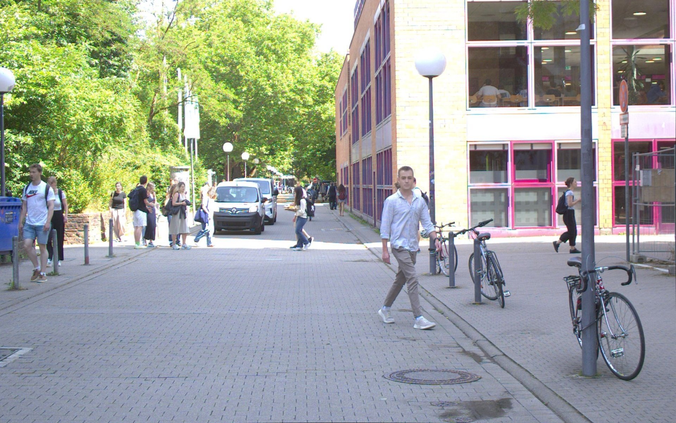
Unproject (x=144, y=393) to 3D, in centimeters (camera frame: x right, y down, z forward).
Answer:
(-147, 142, 926)

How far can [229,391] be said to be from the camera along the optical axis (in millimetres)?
9283

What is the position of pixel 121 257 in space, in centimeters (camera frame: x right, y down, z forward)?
(-483, 112, 2718)

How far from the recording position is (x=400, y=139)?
37039 millimetres

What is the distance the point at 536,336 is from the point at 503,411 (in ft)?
13.4

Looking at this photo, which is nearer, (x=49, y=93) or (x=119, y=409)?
(x=119, y=409)

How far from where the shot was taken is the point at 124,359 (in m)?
11.2

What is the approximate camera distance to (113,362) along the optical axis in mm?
10953

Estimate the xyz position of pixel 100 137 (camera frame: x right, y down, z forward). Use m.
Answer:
(-6.48, -1.91, 33.32)

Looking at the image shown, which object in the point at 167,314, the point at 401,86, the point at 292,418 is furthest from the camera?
the point at 401,86

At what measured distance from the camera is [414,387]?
31.2 ft

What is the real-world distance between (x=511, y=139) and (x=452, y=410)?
26.0 m

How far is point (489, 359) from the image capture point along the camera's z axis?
11.4m

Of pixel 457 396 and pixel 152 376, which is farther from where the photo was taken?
pixel 152 376

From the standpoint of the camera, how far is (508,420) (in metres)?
8.21

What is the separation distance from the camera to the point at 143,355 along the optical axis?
37.6 ft

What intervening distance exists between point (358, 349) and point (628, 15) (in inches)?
1280

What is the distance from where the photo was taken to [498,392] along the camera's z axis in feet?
30.8

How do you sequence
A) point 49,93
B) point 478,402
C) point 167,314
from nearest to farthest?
point 478,402 < point 167,314 < point 49,93

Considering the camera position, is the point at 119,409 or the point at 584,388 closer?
the point at 119,409

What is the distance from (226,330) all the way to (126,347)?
1.82 metres

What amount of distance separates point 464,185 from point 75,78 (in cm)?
1151

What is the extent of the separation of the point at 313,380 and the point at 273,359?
1.43 meters
